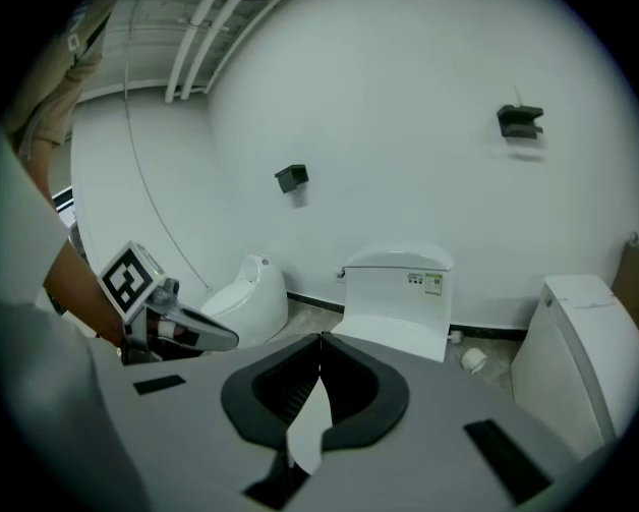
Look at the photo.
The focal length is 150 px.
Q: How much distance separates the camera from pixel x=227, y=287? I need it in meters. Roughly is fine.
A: 1.09 meters
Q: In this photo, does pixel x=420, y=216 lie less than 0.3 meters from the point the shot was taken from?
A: no
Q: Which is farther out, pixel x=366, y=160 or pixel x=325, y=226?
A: pixel x=325, y=226
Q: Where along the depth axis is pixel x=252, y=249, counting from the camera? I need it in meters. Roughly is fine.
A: 1.59 meters
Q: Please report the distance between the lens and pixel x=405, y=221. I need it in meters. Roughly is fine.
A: 0.65 meters
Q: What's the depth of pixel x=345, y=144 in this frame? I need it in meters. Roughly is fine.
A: 0.65 meters
